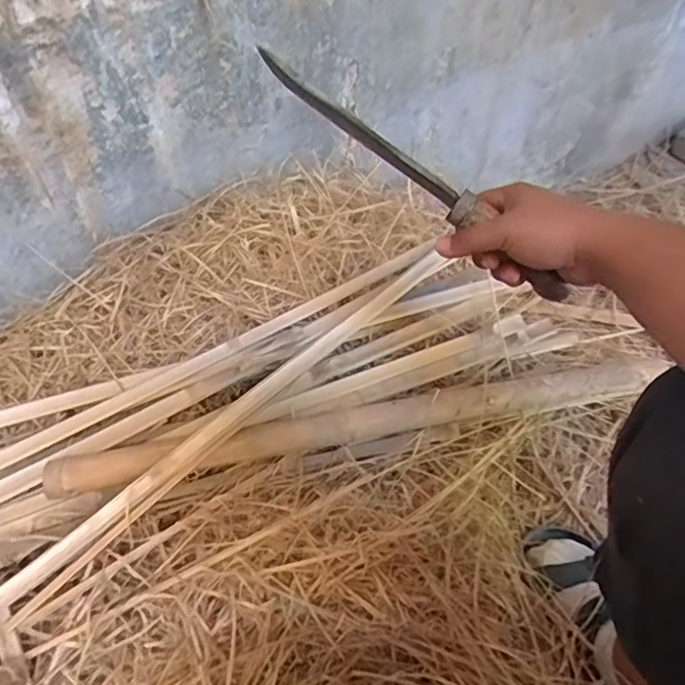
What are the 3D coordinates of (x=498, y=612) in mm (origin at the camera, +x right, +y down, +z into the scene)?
(176, 303, 657)

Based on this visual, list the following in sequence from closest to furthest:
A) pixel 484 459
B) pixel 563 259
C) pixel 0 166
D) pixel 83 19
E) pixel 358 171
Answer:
pixel 563 259
pixel 83 19
pixel 0 166
pixel 484 459
pixel 358 171

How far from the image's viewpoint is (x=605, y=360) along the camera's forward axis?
0.867m

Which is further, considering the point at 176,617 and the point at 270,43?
the point at 270,43

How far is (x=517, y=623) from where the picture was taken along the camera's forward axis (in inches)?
25.82

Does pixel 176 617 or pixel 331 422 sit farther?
pixel 331 422

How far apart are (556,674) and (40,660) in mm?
536

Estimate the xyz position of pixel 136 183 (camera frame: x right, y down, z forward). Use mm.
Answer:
(-259, -201, 737)

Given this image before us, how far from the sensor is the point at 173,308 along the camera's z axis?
2.491 feet

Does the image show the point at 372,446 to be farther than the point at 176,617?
Yes

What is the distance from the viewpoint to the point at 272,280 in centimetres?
78.6

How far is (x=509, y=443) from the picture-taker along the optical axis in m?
0.762

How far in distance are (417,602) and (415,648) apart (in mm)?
45

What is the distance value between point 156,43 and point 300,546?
0.567 m

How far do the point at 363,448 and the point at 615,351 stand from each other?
0.417 m

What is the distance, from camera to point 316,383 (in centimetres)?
76.3

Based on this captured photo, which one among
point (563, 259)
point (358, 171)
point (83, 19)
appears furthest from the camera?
point (358, 171)

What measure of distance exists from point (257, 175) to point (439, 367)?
0.355 meters

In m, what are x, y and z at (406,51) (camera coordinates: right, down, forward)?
(0.087, -0.392, 0.790)

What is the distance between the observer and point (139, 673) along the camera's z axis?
1.986ft

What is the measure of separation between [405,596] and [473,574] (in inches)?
3.12

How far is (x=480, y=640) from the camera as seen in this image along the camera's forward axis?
61.5cm

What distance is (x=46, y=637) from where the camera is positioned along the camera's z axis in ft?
1.999
